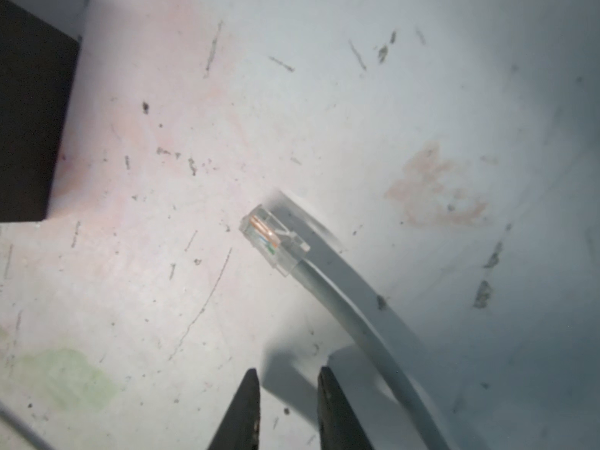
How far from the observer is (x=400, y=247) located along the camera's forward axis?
90 millimetres

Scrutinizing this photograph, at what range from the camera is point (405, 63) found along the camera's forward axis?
85 millimetres

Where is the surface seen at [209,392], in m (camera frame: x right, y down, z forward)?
(-0.037, 0.064, 0.101)

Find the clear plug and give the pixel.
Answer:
[273,237]

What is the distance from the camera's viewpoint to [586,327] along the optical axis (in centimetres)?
8.7

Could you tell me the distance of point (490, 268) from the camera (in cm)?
8.8

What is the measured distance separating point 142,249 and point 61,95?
0.199ft

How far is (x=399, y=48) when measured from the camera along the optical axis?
8.5 centimetres

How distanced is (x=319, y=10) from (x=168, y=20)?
5.3 centimetres

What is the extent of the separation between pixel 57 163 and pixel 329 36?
0.367 ft

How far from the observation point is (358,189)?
0.090 metres

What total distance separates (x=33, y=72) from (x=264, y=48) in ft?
0.251

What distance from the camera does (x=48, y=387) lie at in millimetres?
107

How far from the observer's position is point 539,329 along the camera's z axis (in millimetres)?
89

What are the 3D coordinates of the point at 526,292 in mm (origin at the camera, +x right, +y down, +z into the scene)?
(73, 21, 88)
